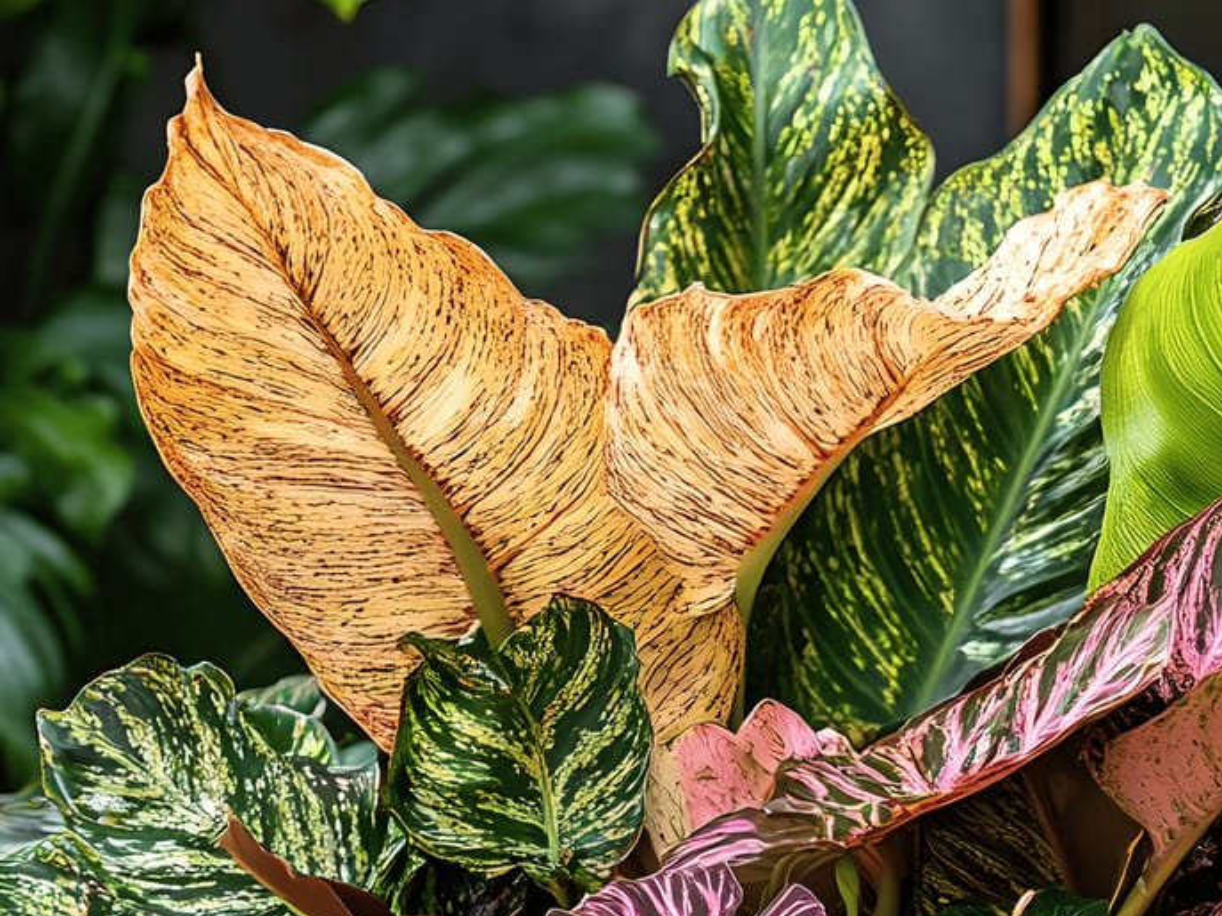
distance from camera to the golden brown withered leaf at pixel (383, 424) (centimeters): 134.9
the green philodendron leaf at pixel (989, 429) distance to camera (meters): 1.515
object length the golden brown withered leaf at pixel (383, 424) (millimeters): 264
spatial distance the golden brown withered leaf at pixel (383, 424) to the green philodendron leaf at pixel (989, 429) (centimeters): 27.3
